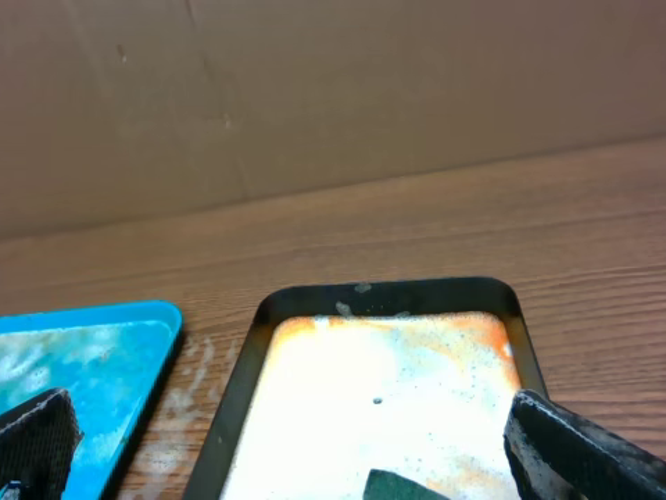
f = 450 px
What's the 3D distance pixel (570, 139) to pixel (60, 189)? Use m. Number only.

0.720

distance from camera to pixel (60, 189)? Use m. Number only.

0.647

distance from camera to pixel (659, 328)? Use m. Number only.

0.332

